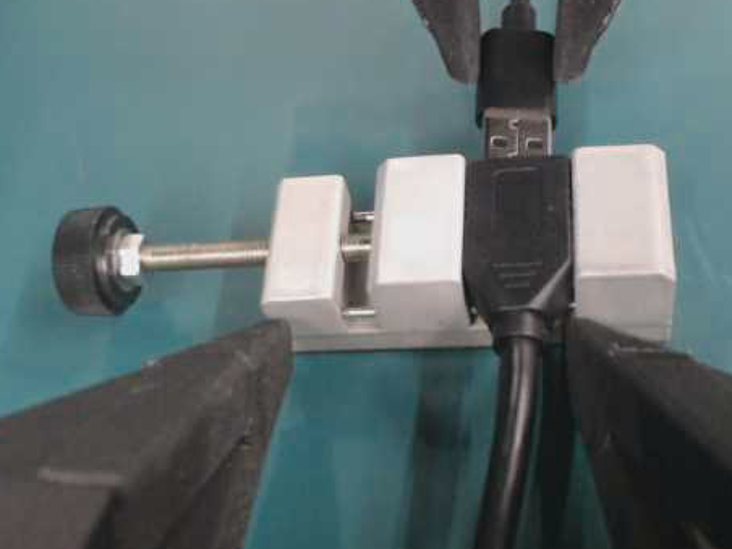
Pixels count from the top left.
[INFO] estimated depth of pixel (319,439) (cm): 17
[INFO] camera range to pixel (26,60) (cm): 23
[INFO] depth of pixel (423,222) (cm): 16
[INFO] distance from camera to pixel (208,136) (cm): 21
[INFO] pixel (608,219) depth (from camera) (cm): 15
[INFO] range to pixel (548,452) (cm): 16
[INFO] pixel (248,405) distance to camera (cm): 14
